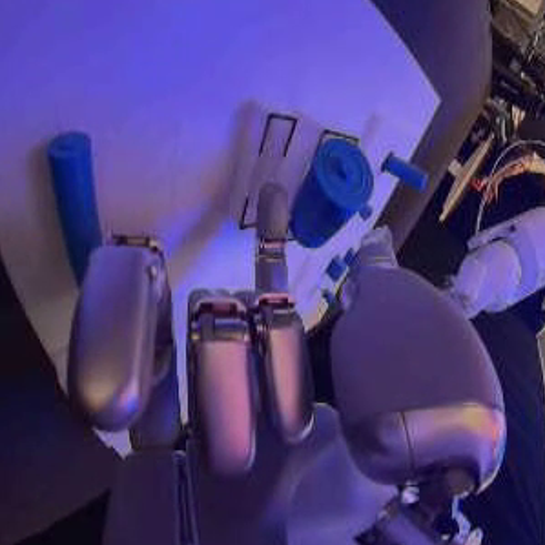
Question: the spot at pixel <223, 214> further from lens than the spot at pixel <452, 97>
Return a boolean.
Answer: False

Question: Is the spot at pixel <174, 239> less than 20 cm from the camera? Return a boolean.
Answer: True

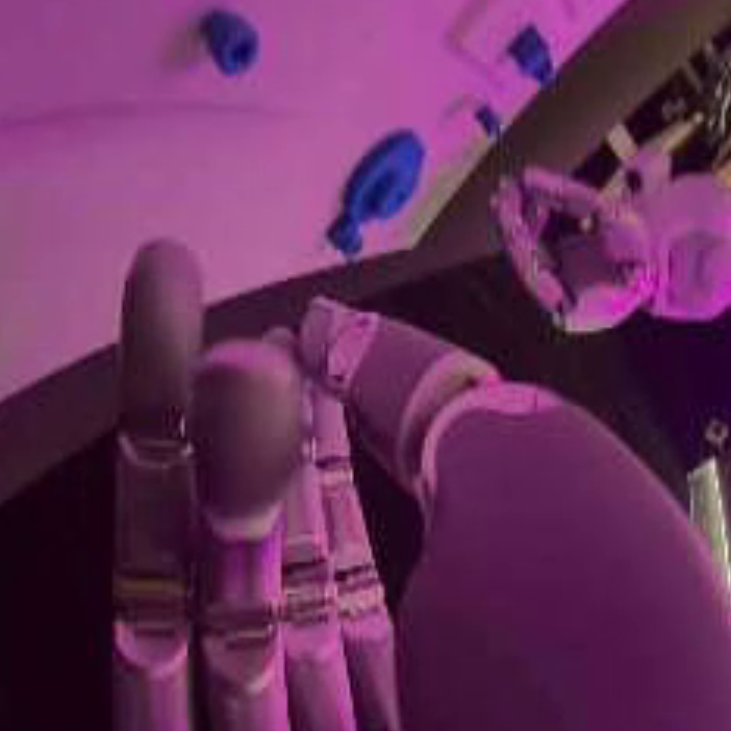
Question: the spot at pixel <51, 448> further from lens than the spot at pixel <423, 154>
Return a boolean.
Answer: False

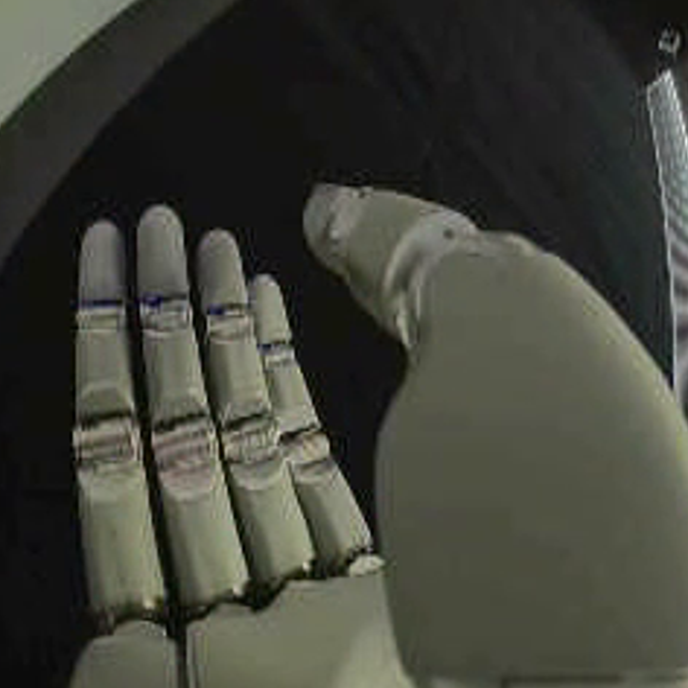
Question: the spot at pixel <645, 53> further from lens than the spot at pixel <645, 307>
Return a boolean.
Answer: True

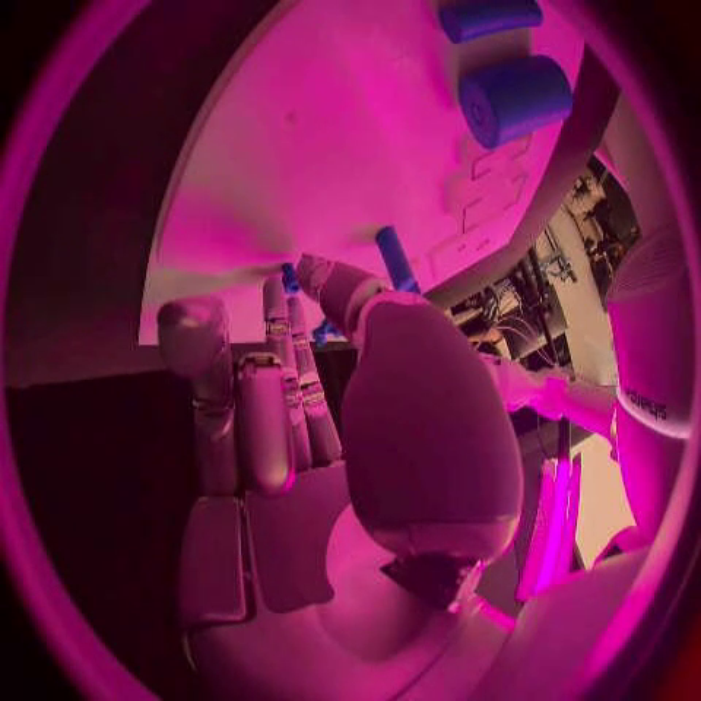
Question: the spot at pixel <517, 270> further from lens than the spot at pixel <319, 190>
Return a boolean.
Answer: True

